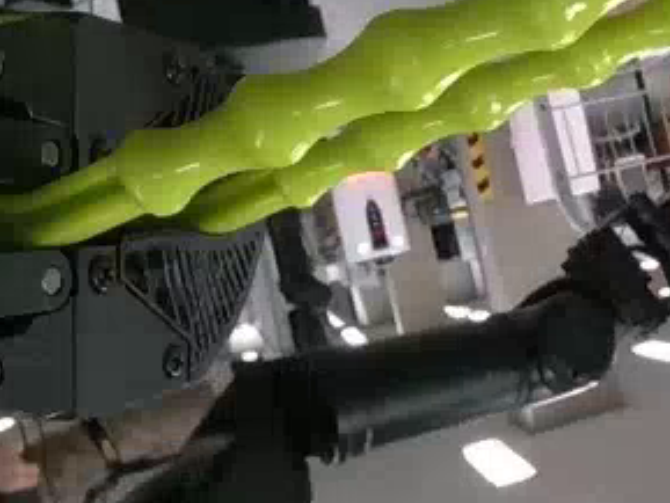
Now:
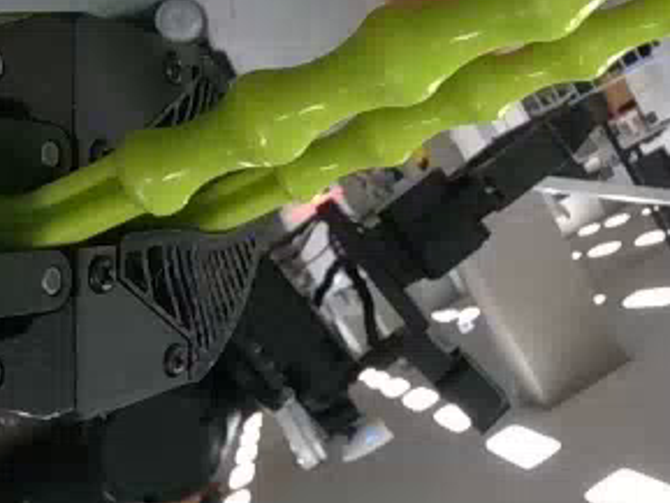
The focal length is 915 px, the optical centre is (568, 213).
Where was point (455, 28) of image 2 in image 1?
moved
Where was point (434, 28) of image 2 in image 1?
moved
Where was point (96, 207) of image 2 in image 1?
on the gripper
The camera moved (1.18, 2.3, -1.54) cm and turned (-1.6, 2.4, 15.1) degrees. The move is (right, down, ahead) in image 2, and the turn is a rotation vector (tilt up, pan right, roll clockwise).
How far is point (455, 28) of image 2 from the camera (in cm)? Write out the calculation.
In image 1: it moved, so can't triangulate
Depth by eye ≈ 12.3 cm
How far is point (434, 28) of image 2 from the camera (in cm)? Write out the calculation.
In image 1: it moved, so can't triangulate
Depth by eye ≈ 12.3 cm
